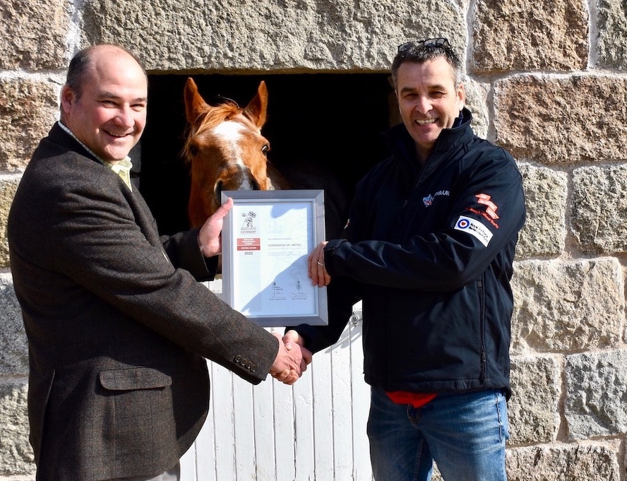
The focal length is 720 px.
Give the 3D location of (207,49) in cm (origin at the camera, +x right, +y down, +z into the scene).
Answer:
(-42, -76, 286)

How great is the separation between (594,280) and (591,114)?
27.7 inches

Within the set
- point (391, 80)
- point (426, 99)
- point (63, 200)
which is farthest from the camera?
point (391, 80)

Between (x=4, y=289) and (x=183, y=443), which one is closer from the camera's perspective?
(x=183, y=443)

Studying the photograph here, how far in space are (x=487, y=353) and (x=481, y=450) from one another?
0.92ft

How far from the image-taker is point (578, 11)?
3044 millimetres

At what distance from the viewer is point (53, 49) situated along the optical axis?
278 cm

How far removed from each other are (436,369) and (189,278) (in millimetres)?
751

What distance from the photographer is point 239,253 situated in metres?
2.38

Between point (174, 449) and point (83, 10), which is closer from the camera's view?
point (174, 449)

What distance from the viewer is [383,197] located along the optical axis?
2.34m

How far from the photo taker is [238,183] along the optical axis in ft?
9.50

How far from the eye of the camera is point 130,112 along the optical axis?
204 centimetres

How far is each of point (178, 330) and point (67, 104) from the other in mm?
727

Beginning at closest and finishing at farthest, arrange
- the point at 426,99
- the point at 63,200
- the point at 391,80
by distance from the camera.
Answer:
the point at 63,200, the point at 426,99, the point at 391,80

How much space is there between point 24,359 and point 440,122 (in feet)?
6.05

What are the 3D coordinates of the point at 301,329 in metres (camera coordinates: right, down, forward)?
(-0.04, 0.30, 2.44)

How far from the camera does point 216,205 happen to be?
296cm

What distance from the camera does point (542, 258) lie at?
3.09 metres

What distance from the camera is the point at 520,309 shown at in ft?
10.1

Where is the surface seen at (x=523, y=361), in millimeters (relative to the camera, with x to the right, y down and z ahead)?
(897, 516, 3093)

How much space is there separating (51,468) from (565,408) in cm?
218

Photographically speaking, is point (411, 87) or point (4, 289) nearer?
point (411, 87)
